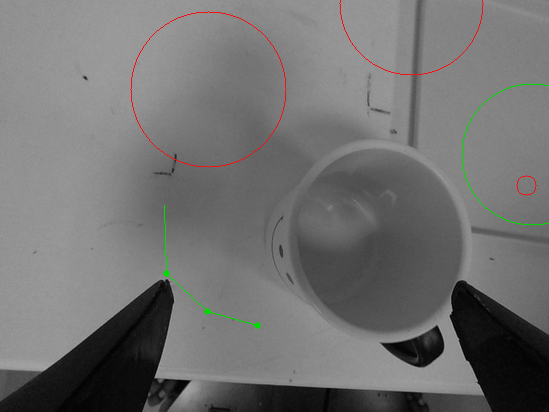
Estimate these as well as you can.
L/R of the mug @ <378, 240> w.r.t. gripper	right
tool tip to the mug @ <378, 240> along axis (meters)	0.12
